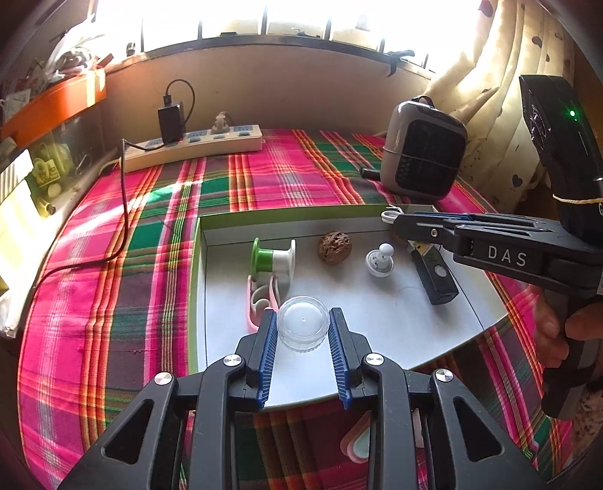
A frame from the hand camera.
The tray near (x=377, y=316) sits 171 mm from the camera.
In terms of distance to the camera, between the point at (x=473, y=407) and the clip near (x=260, y=301) the larger belongs to the clip near (x=260, y=301).
The distance between the lens and the point at (x=264, y=117) is 454 mm.
The 3D distance between the jar near (x=303, y=326) and the clip near (x=260, y=301) comes to 51 mm.
From the lens, the jar near (x=303, y=326) is about 113 mm away.
